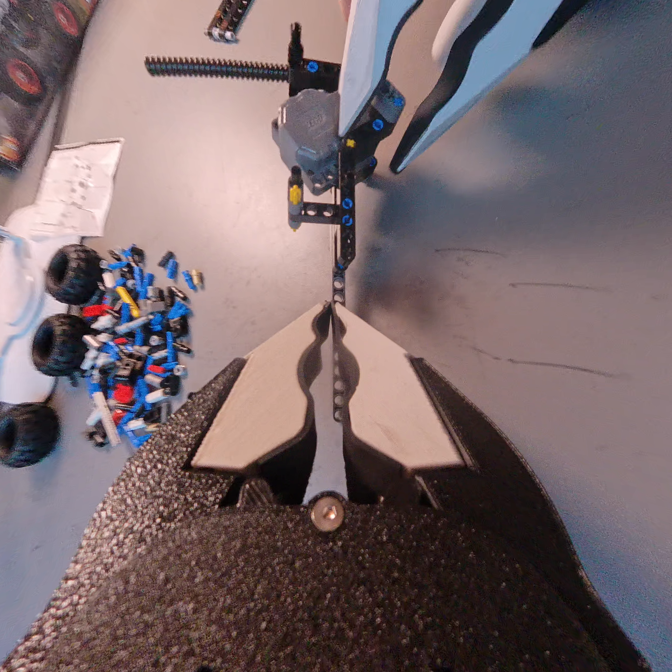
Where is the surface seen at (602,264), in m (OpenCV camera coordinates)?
(0.119, -0.032, 0.126)

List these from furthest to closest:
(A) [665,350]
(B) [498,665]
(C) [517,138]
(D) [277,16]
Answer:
(D) [277,16], (C) [517,138], (A) [665,350], (B) [498,665]

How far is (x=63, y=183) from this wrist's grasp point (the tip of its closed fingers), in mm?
375

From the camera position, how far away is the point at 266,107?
22.0cm

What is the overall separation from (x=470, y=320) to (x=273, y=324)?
119 mm

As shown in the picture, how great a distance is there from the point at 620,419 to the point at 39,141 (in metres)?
0.629

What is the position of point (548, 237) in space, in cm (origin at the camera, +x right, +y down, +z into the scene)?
(10.2, -4.7, 13.5)

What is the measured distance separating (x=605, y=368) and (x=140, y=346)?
0.954ft

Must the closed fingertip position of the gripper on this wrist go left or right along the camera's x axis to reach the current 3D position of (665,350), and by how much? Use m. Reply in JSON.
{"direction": "right", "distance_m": 0.132}

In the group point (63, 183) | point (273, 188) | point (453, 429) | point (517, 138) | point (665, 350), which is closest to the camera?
point (453, 429)

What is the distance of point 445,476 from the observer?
0.206 ft

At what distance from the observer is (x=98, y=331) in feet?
0.833

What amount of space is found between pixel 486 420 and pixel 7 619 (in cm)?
43.9

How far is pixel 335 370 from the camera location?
159mm

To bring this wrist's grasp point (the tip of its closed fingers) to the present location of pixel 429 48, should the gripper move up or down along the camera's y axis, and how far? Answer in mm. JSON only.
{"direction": "up", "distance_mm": 164}

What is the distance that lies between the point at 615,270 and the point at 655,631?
13.8cm

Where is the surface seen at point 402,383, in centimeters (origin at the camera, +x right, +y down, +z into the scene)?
(2.1, 1.5, 8.7)

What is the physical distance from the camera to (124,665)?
3.7 centimetres

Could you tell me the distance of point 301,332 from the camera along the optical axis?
0.360 ft

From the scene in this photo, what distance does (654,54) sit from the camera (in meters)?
0.130

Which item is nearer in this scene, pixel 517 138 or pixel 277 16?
pixel 517 138

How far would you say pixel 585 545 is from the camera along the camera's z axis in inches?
4.46

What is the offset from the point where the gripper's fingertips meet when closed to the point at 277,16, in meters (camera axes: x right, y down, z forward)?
(-0.048, -0.247, 0.078)

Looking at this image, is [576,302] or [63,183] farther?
[63,183]

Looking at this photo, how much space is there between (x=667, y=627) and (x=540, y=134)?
212 millimetres

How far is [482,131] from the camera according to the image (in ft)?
0.508

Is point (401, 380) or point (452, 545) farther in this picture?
point (401, 380)
